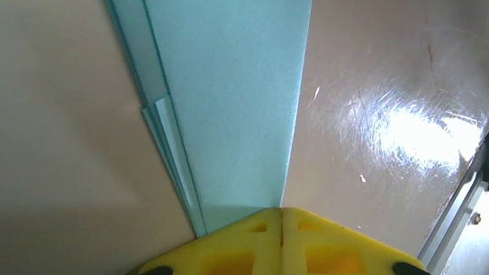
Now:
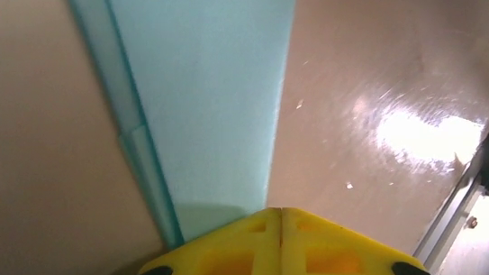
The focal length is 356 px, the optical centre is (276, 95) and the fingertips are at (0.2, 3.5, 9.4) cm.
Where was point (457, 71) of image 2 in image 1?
[462, 66]
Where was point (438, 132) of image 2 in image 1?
[444, 127]
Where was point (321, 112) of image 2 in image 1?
[337, 100]
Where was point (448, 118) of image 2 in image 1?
[453, 112]
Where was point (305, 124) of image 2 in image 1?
[322, 114]
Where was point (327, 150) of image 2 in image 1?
[342, 141]
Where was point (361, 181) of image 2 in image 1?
[374, 174]
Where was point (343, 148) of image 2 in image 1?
[357, 140]
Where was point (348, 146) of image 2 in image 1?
[362, 138]
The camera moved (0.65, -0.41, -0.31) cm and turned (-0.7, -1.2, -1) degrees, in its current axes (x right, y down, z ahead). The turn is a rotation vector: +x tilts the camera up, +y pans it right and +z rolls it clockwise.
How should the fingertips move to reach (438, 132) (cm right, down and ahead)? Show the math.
Match in image 1: (444, 127)
Lens distortion: small, but the point shifts too little to triangulate reliably
Depth by eye ≈ 18.8 cm
Right of the camera = (x − centre x) × depth / focal length = (438 − 276) × 18.8 / 356 = 8.6 cm
Down from the camera = (y − centre y) × depth / focal length = (132 − 95) × 18.8 / 356 = 2.0 cm
From the fingertips = (right, down, depth) − fingertips = (8.6, 2.0, 18.8) − (0.2, 3.5, 9.4) = (8.4, -1.5, 9.4) cm
Between the fingers? no
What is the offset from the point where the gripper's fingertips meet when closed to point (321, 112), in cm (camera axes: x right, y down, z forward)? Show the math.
Match in image 1: (337, 100)
Lens distortion: small
Corrected for the turn = (337, 100) rotated by (0.7, 1.2, 1) degrees = (345, 97)
Shift in x = 345 − 321 = 24 px
Pixels from centre = 345 − 276 = 69 px
Depth = (focal length × move right − pixels from centre × move ahead) / shift = (356 × 0.65 − 69 × (-0.31)) / 24 = (231.4 − (-21.39)) / 24 = 252.79 / 24 = 10.5 cm
Right of the camera = (x − centre x) × depth / focal length = (321 − 276) × 10.5 / 356 = 1.3 cm
Down from the camera = (y − centre y) × depth / focal length = (112 − 95) × 10.5 / 356 = 0.5 cm
From the fingertips = (right, down, depth) − fingertips = (1.3, 0.5, 10.5) − (0.2, 3.5, 9.4) = (1.1, -3.0, 1.1) cm
Between the fingers? no
